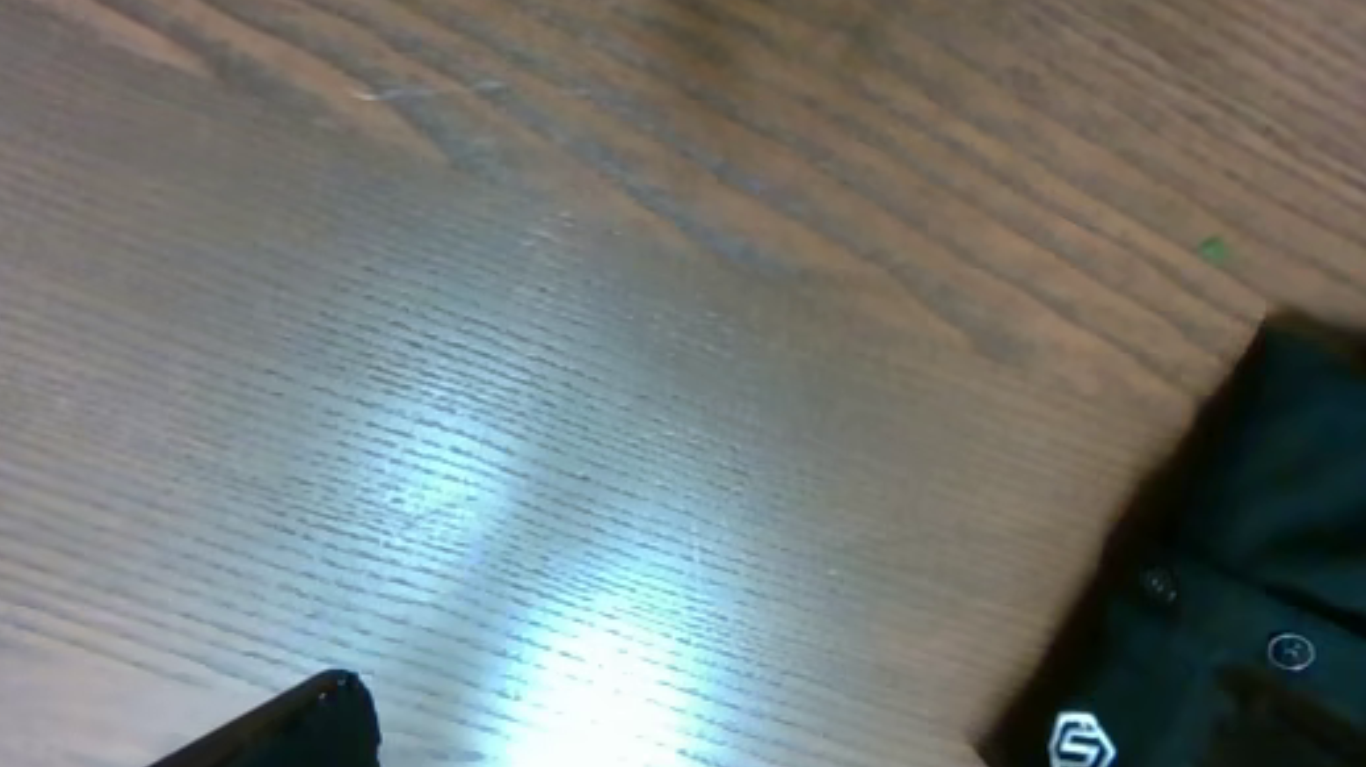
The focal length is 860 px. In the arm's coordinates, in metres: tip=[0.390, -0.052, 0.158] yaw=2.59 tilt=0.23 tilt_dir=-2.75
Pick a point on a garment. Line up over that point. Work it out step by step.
Garment: at (1354, 539)
Going straight down, the gripper lands at: (686, 370)
Error right in the picture ≈ 0.201 m
Error up in the picture ≈ -0.049 m
Picture right, in the arm's axes = (cos(yaw), sin(yaw)) = (cos(2.59), sin(2.59)) = (-0.852, 0.524)
Picture up, in the arm's axes = (-sin(yaw), cos(yaw)) = (-0.524, -0.852)
Move = error right × picture right + error up × picture up = 0.201 × (-0.852, 0.524) + (-0.049) × (-0.524, -0.852) = (-0.146, 0.147) m
New position = tip + move = (0.390, -0.052) + (-0.146, 0.147) = (0.244, 0.095) m
Length of the move = √((-0.146)² + 0.147²) = 0.207 m
Lined up before moving (within 0.02 m)? 0.207 ≥ 0.02, so no
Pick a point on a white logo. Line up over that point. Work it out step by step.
White logo: at (1079, 749)
Going straight down, the gripper lands at: (686, 370)
Error right in the picture ≈ 0.123 m
Error up in the picture ≈ -0.119 m
Picture right, in the arm's axes = (cos(yaw), sin(yaw)) = (cos(2.59), sin(2.59)) = (-0.852, 0.524)
Picture up, in the arm's axes = (-sin(yaw), cos(yaw)) = (-0.524, -0.852)
Move = error right × picture right + error up × picture up = 0.123 × (-0.852, 0.524) + (-0.119) × (-0.524, -0.852) = (-0.042, 0.166) m
New position = tip + move = (0.390, -0.052) + (-0.042, 0.166) = (0.348, 0.114) m
Length of the move = √((-0.042)² + 0.166²) = 0.171 m
Lined up before moving (within 0.02 m)? 0.171 ≥ 0.02, so no
